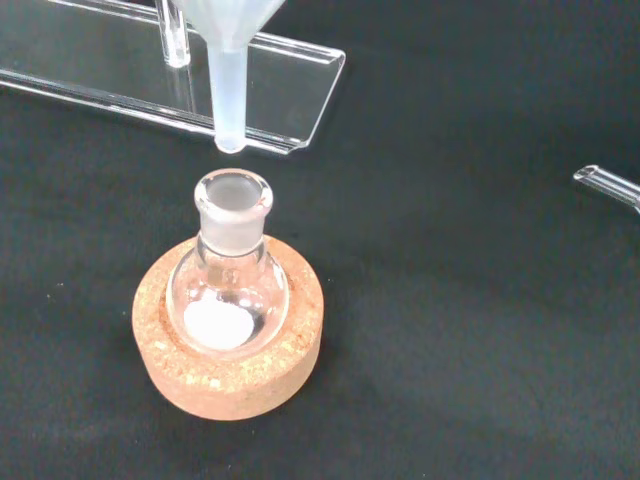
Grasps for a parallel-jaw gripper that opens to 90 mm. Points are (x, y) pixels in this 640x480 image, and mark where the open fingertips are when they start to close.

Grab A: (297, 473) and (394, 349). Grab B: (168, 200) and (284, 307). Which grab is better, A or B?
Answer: B

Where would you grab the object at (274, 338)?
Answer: [[152, 258], [312, 255]]

